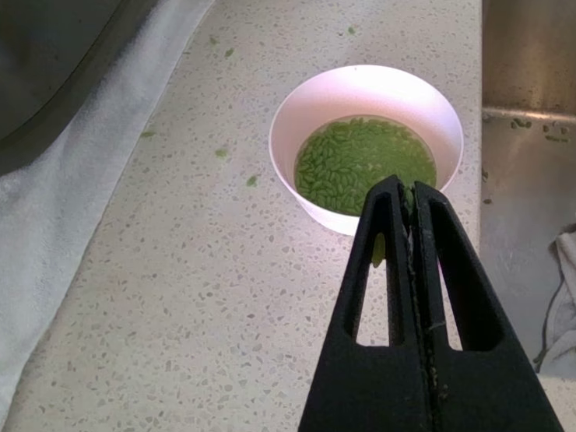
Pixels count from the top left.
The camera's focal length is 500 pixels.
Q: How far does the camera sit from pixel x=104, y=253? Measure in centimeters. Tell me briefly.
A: 36.1 centimetres from the camera.
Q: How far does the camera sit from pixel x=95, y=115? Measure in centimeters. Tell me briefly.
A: 40.8 centimetres from the camera.
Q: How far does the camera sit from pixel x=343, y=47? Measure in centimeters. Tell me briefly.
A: 43.5 centimetres from the camera.
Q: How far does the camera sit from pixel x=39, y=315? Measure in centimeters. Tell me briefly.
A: 34.1 centimetres from the camera.
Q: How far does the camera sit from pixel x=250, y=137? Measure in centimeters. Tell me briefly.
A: 40.0 centimetres from the camera.
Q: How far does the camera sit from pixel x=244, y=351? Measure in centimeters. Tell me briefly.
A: 30.9 centimetres from the camera.
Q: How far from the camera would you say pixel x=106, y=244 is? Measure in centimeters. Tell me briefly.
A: Maybe 36.4 centimetres.
